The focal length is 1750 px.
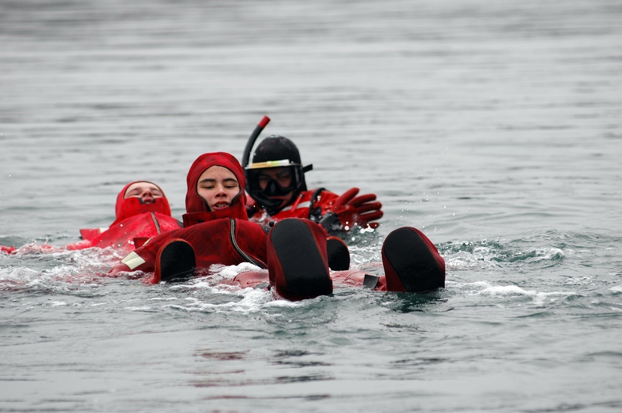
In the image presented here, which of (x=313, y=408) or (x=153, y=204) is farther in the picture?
(x=153, y=204)

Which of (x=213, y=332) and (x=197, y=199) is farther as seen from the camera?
(x=197, y=199)

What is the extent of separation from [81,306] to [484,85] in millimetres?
32144

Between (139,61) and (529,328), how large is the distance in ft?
155

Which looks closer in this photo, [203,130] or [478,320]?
[478,320]

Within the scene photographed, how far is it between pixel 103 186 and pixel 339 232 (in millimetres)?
6975

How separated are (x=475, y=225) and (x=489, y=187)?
4141mm

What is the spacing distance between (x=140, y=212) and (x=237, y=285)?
507 centimetres

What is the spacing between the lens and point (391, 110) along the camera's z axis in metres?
36.5

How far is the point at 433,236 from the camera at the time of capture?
58.4ft

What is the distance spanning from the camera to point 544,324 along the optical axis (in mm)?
9937

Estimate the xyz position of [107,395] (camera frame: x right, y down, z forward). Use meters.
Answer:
(-0.99, 0.92, 8.51)

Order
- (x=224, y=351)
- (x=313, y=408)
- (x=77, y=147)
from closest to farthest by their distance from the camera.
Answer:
(x=313, y=408) → (x=224, y=351) → (x=77, y=147)

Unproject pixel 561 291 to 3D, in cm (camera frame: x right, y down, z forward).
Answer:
(160, 54, 1116)

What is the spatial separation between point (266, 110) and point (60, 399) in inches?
1113

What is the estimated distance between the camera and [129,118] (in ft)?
117

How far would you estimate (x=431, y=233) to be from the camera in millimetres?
18187

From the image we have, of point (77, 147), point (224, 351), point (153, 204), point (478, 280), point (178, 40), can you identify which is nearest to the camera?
point (224, 351)

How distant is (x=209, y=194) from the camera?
13.7 metres

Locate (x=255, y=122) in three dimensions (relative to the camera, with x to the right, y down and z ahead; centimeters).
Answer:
(-109, -166, 3431)

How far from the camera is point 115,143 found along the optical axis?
30.3m

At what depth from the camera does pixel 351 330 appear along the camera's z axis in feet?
32.5

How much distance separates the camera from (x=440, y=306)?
10.7 meters
